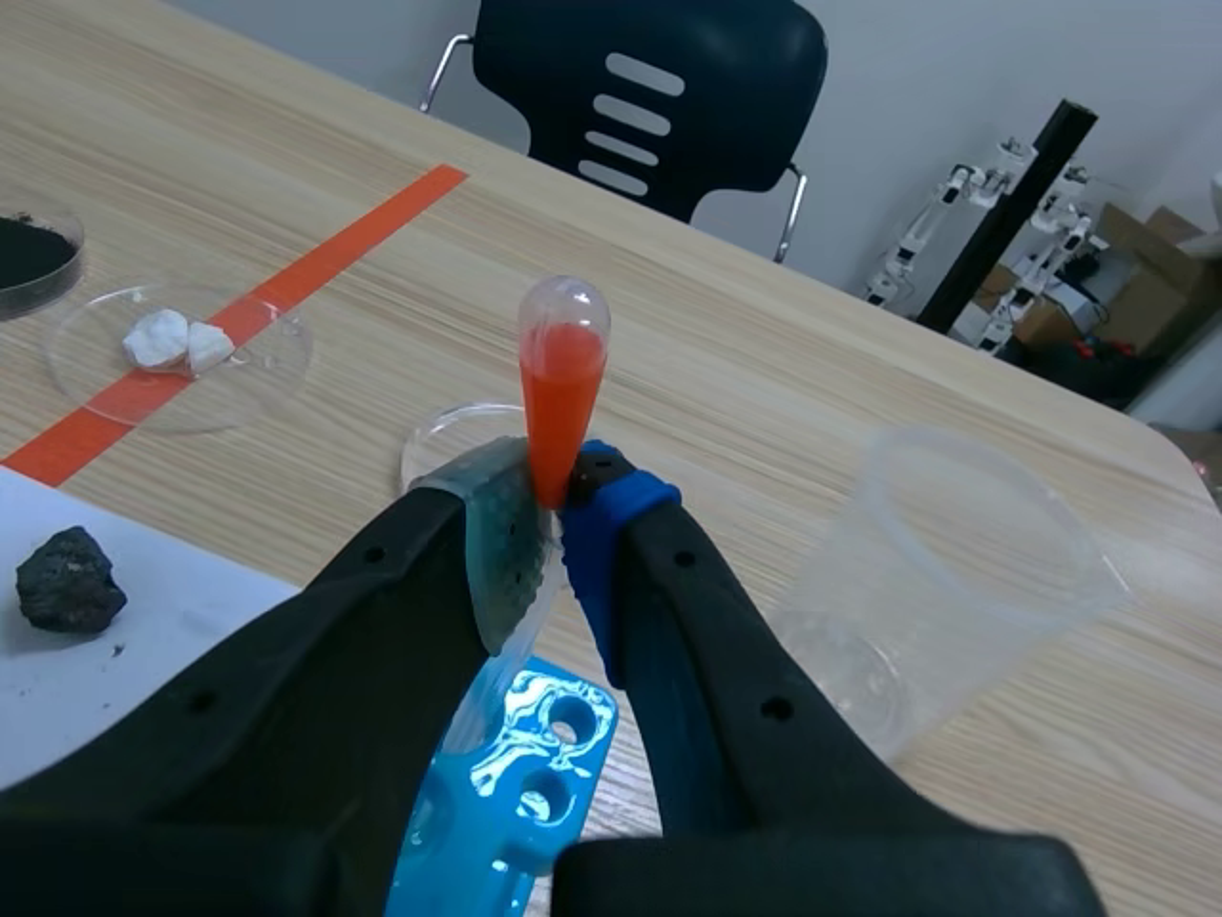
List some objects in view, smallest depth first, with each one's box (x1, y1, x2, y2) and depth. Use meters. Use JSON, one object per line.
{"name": "blue plastic tray", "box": [386, 657, 619, 917], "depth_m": 0.134}
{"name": "white paper sheet", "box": [0, 468, 296, 789], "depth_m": 0.190}
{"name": "black rock", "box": [17, 525, 126, 634], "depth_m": 0.196}
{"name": "clear plastic cup", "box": [769, 428, 1128, 758], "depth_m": 0.233}
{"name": "clear petri dish", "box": [46, 283, 311, 434], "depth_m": 0.270}
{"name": "white chunk", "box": [122, 309, 189, 371], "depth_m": 0.272}
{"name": "white chunk", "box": [187, 323, 235, 376], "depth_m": 0.281}
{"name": "black powder", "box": [0, 214, 80, 319], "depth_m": 0.291}
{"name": "clear plastic cup", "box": [401, 403, 565, 753], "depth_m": 0.300}
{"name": "clear petri dish", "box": [401, 401, 525, 491], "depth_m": 0.300}
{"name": "clear petri dish", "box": [0, 183, 84, 321], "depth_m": 0.302}
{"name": "black chair", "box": [420, 0, 827, 262], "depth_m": 0.968}
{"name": "cardboard box", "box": [974, 264, 1081, 352], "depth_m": 1.775}
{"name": "cardboard box", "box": [1096, 204, 1222, 357], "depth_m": 1.800}

